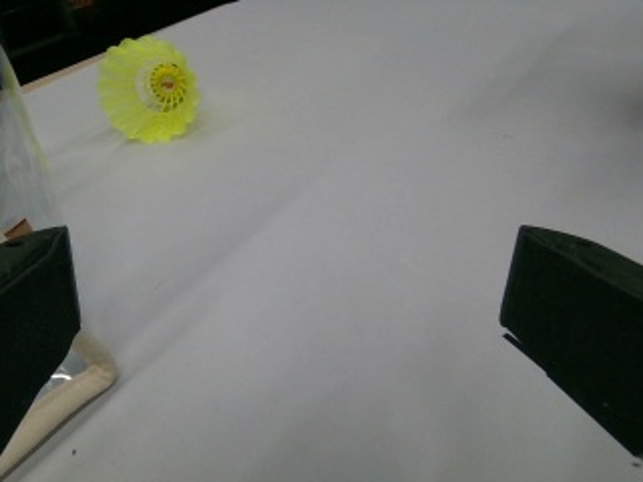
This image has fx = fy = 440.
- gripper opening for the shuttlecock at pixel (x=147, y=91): 0.063 m.
